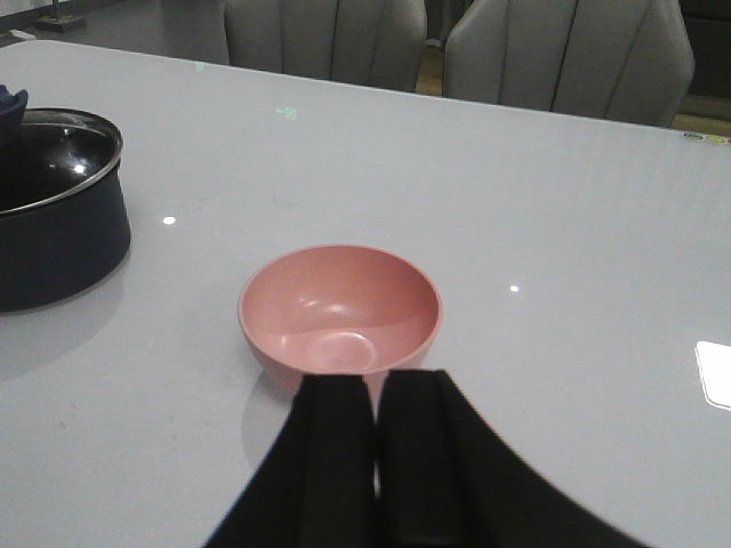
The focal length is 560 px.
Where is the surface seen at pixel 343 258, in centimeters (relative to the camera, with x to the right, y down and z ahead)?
(-1.5, -0.1, 41.9)

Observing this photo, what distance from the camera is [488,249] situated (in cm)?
53.3

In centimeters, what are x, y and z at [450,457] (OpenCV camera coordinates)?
(1.4, 3.1, 8.8)

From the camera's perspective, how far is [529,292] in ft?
1.573

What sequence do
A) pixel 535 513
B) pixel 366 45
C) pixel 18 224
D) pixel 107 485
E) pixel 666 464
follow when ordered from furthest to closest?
pixel 366 45 → pixel 18 224 → pixel 666 464 → pixel 107 485 → pixel 535 513

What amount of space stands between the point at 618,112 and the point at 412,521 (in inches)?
49.04

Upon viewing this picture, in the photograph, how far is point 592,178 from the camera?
2.178 ft

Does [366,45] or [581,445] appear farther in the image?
[366,45]

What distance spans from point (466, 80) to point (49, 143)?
0.887 metres

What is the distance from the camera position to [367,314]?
0.418m

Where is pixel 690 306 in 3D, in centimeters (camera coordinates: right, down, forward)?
(27.5, 3.9, 47.5)

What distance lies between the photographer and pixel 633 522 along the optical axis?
1.032 feet

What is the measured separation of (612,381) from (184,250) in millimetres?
366

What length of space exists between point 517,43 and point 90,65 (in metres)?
0.834

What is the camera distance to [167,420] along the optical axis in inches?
13.99

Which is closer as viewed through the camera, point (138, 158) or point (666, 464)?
point (666, 464)

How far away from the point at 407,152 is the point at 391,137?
0.153 feet

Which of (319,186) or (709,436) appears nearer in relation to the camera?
(709,436)

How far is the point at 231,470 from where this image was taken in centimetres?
32.9

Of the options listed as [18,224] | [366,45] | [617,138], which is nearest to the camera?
[18,224]

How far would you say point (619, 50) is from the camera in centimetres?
113.9

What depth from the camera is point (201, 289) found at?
1.517ft
